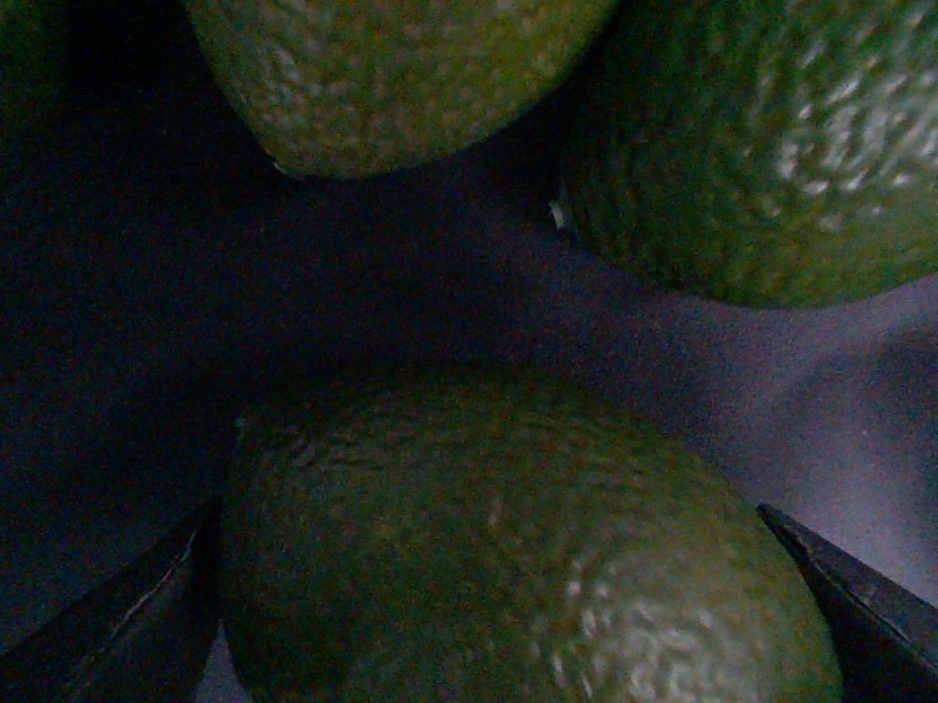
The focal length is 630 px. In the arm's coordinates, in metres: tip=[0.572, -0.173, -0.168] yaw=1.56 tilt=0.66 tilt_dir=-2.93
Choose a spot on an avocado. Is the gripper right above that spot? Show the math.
Avocado: pixel (515, 565)
Spot straight below the gripper: (485, 523)
Gap right in the picture ≈ 0.006 m
Gap up in the picture ≈ 0.000 m
Picture right, in the arm's axes = (cos(yaw), sin(yaw)) = (cos(1.56), sin(1.56)) = (0.011, 1.000)
Picture up, in the arm's axes = (-sin(yaw), cos(yaw)) = (-1.000, 0.011)
Move = gap right × picture right + gap up × picture up = 0.006 × (0.011, 1.000) + 0.000 × (-1.000, 0.011) = (0.000, 0.006) m
Goal = tip + move = (0.572, -0.173) + (0.000, 0.006) = (0.572, -0.167) m
Length of the move = √(0.000² + 0.006²) = 0.006 m
Lined up (within 0.02 m)? 0.006 < 0.02, so yes
